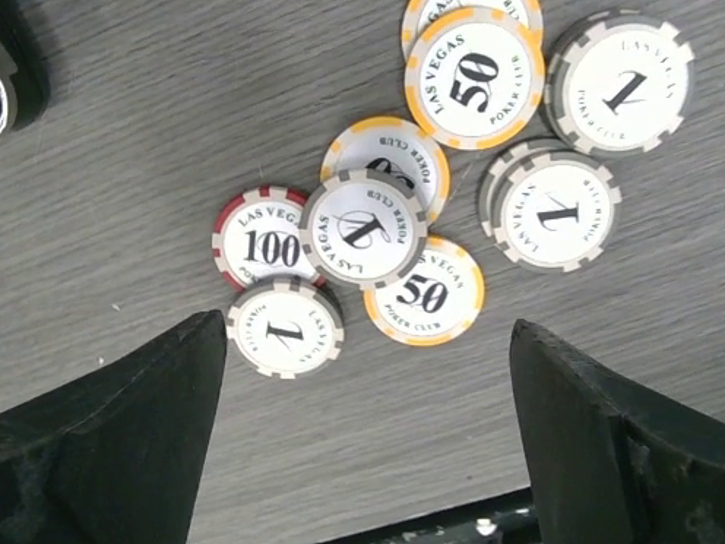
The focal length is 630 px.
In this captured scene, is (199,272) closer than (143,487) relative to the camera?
No

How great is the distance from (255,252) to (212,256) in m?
0.015

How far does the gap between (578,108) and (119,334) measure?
6.65 inches

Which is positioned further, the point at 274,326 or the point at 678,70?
the point at 274,326

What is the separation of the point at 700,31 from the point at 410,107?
3.39 inches

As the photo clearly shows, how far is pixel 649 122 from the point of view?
0.583 feet

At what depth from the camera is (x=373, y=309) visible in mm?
213

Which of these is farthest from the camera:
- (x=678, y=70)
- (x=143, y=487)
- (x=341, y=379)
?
(x=341, y=379)

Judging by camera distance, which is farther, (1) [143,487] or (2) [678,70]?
(2) [678,70]

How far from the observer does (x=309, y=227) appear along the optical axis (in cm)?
20.1

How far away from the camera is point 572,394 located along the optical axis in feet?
0.341

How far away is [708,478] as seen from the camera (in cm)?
6.2

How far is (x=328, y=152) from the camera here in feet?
0.631

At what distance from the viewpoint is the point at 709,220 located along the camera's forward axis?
0.199m

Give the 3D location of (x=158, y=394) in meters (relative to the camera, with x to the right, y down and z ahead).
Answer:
(-0.035, 0.021, 0.109)

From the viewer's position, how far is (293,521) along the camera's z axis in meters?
0.257

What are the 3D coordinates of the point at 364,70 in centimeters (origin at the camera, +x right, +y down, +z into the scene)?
(0.1, -5.9, 18.5)

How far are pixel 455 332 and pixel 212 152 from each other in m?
0.099

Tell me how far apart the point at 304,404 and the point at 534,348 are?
124 mm

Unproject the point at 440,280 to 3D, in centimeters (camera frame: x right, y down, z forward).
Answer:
(2.6, 0.3, 20.8)

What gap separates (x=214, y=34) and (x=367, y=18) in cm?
4.5

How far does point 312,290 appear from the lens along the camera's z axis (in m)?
0.208

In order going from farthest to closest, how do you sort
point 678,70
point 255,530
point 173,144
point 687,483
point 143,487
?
point 255,530
point 173,144
point 678,70
point 143,487
point 687,483
